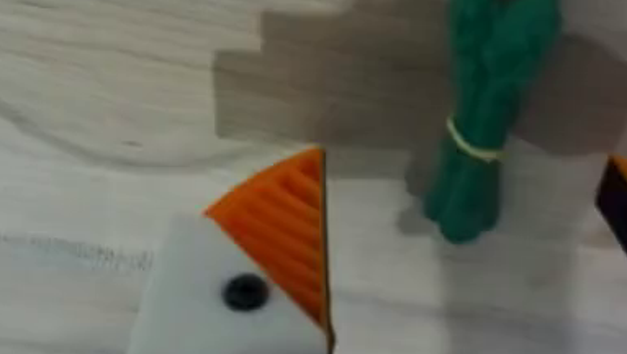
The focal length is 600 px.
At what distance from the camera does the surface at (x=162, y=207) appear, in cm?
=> It's roughly 25.1 centimetres from the lens.
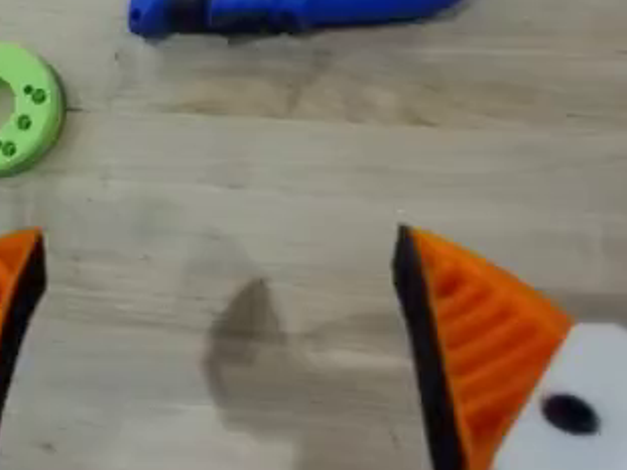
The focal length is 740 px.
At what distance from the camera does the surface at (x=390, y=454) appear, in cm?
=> It's roughly 43.2 centimetres from the lens.
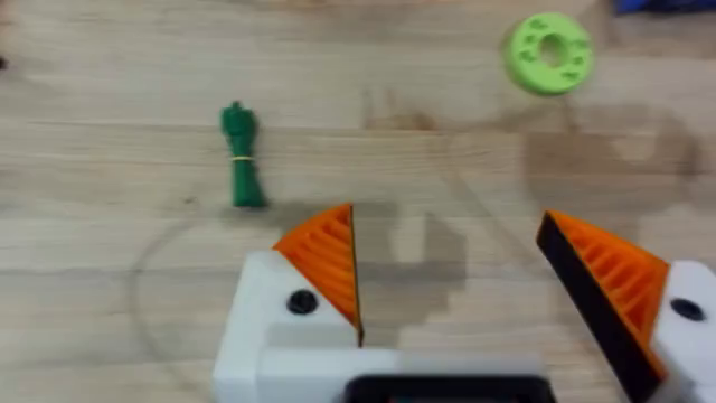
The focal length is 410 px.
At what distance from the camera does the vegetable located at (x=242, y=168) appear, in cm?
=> It's roughly 38.2 centimetres from the lens.
